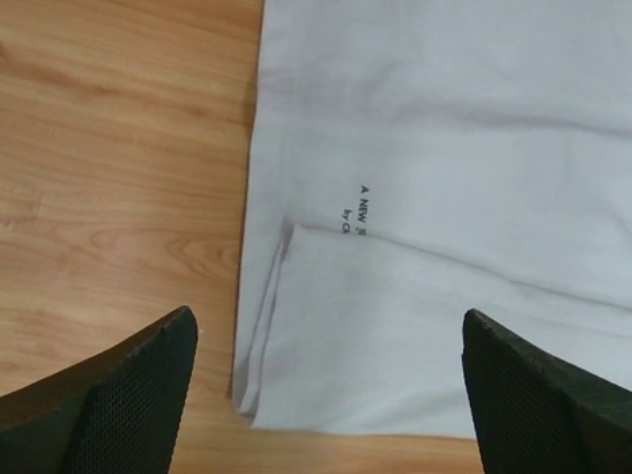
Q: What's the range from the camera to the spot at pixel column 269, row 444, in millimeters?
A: 342 millimeters.
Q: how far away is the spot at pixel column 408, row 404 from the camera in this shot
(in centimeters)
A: 36.5 centimeters.
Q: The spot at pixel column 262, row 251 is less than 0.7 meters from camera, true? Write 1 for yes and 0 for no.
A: 1
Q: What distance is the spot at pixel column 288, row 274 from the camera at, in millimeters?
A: 337 millimeters.
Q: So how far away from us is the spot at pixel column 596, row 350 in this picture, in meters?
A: 0.402 meters.
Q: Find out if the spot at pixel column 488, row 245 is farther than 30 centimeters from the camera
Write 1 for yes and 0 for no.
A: 1
